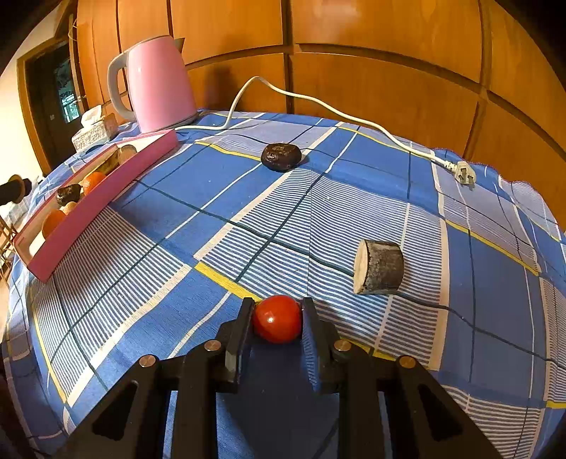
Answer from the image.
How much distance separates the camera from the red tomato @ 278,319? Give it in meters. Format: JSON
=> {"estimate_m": 0.102}
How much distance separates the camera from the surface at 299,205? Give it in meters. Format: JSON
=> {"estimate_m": 0.187}
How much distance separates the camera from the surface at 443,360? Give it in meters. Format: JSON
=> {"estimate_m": 0.089}
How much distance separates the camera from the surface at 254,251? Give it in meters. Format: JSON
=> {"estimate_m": 0.153}
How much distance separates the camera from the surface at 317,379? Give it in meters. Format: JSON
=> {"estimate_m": 0.067}
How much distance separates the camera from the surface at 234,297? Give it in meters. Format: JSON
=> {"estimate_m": 0.128}
